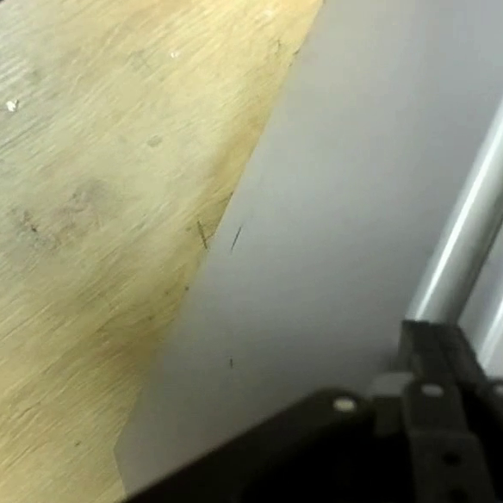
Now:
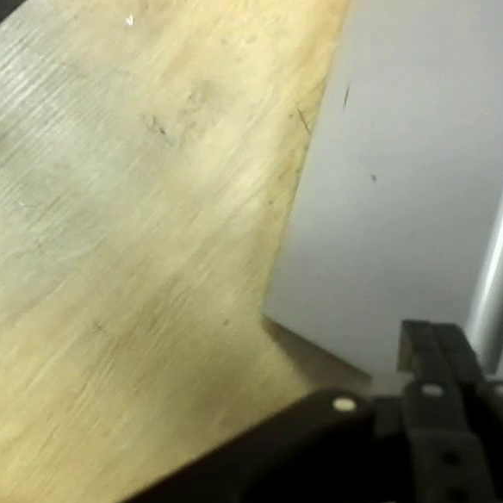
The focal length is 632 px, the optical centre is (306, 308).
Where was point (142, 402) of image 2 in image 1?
out of view
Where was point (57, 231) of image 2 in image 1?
out of view
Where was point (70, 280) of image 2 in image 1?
out of view
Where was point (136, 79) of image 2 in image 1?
[11, 169]
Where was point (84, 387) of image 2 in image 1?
out of view
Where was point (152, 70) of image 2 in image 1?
[33, 161]
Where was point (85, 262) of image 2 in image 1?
out of view
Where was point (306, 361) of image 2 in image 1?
hidden
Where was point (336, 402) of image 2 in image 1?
on the gripper
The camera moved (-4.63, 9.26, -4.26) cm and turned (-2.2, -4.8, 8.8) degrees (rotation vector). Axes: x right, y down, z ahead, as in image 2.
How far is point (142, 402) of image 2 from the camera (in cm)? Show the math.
Match in image 1: out of view, so can't triangulate
Depth: about 50.9 cm
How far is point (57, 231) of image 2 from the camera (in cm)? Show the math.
Match in image 1: out of view, so can't triangulate
Depth: about 47.4 cm
